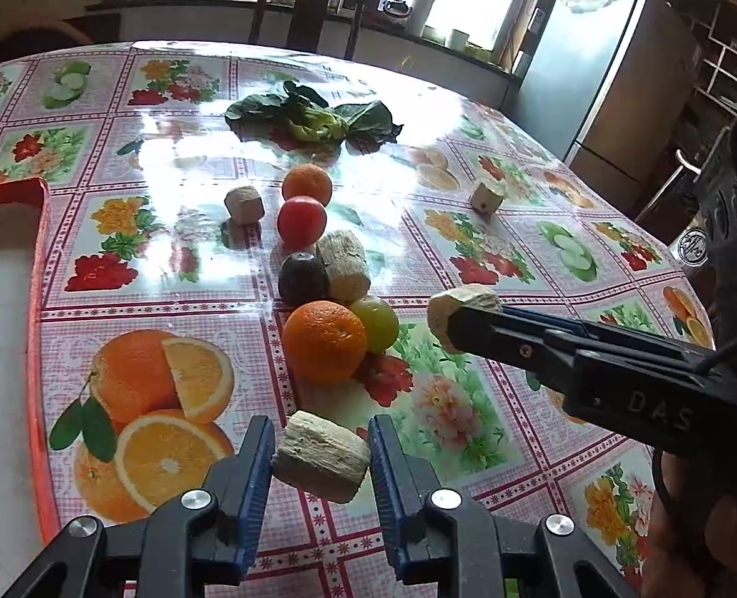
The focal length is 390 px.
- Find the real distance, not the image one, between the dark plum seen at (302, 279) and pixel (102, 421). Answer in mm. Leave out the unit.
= 117
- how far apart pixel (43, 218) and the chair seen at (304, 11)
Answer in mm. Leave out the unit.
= 1420
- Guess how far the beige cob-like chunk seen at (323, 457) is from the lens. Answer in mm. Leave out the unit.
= 106
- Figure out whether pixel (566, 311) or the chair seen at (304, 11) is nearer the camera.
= pixel (566, 311)
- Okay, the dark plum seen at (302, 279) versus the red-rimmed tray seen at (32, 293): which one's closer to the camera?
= red-rimmed tray
